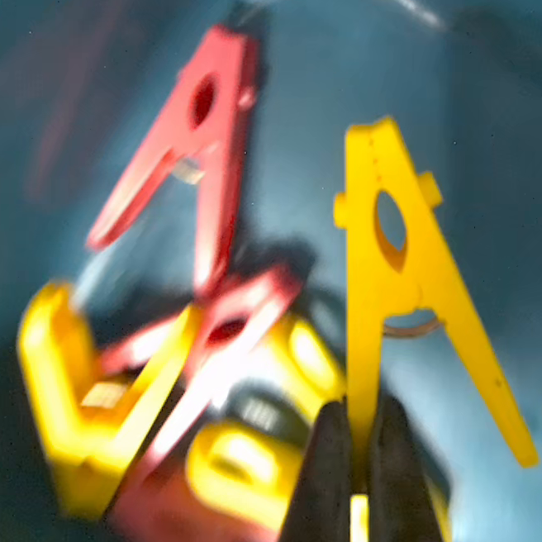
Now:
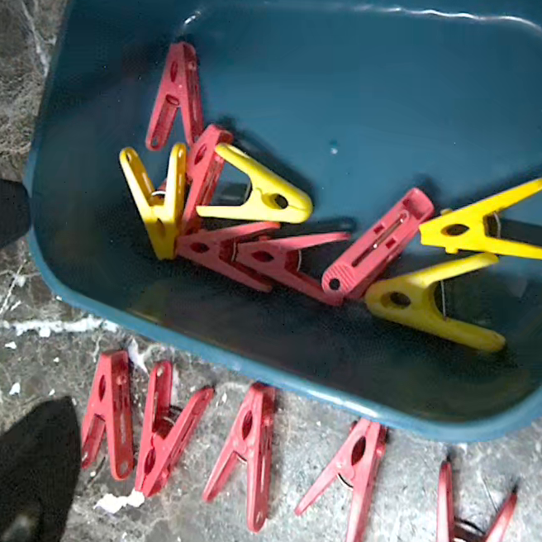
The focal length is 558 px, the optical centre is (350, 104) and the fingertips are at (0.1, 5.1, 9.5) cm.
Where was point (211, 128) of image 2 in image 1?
[261, 268]
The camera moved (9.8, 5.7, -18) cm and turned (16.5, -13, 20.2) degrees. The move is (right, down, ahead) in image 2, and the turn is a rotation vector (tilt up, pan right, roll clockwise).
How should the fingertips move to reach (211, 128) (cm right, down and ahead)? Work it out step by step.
Same point in image 1: (261, 268)
Lens distortion: small
Corrected for the turn = (261, 268) rotated by (-16.5, 13, -20.2) degrees = (486, 464)
Parallax in y = 464 − 128 = 336 px
Pixels from centre = 464 − 104 = 360 px
Depth = (focal length × move down − pixels from centre × move ahead) ÷ parallax = (558 × 5.7 − 360 × (-18)) ÷ 336 = (3180.6 − (-6480)) ÷ 336 = 9660.6 ÷ 336 = 28.8 cm
Right of the camera = (x − centre x) × depth ÷ focal length = (211 − 350) × 28.8 ÷ 558 = -7.2 cm
Down from the camera = (y − centre y) × depth ÷ focal length = (128 − 104) × 28.8 ÷ 558 = 1.2 cm
Offset = (right, down, depth) − fingertips = (-7.2, 1.2, 28.8) − (0.1, 5.1, 9.5) = (-7.3, -3.9, 19.3) cm
Between the fingers? no
